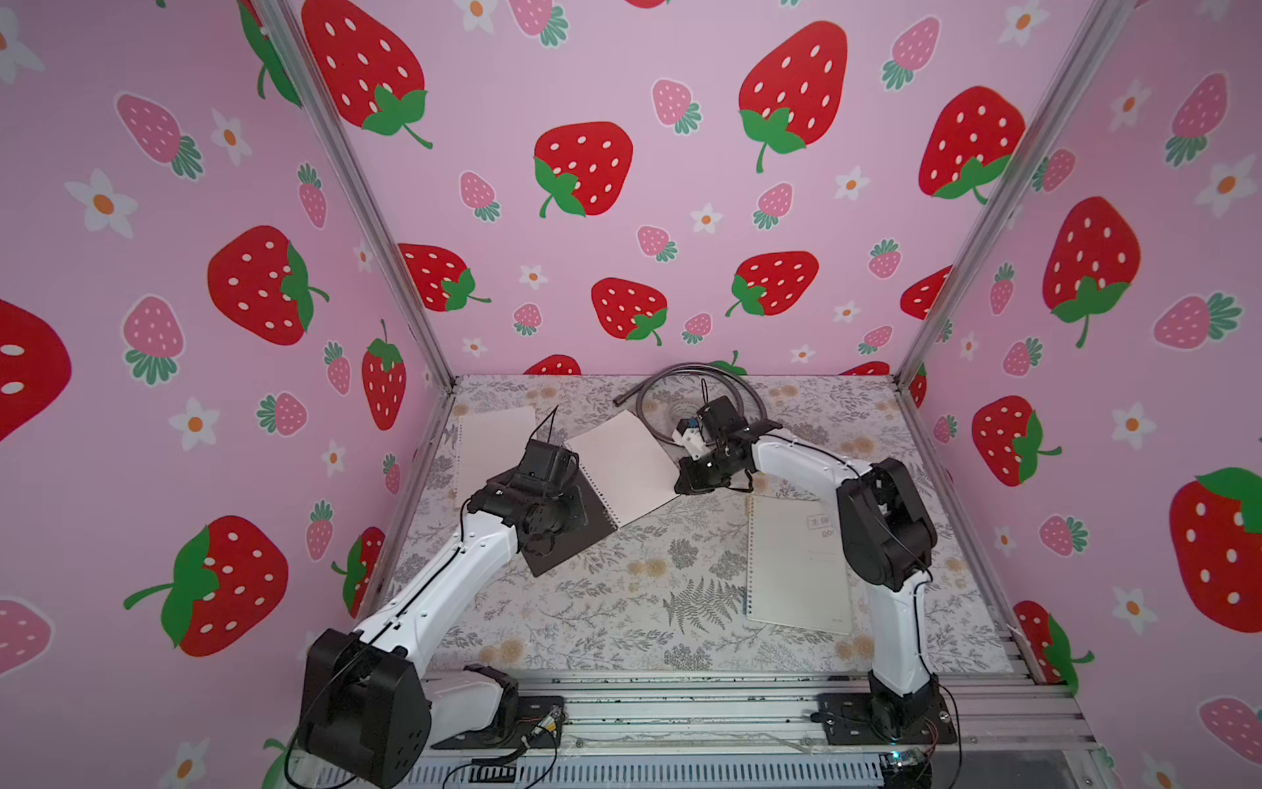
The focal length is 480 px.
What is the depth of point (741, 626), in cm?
85.2
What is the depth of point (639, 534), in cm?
96.7
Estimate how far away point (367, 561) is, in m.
0.934
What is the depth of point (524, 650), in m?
0.828
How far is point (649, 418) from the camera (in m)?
1.150
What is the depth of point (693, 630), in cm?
84.8
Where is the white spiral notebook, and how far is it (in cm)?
(783, 571), 100.8 cm
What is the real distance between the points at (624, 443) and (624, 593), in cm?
35.4
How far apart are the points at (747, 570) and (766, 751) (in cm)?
28.7
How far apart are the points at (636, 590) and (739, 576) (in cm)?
19.7
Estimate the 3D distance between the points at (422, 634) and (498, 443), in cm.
71.0
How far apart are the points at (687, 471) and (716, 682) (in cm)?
36.4
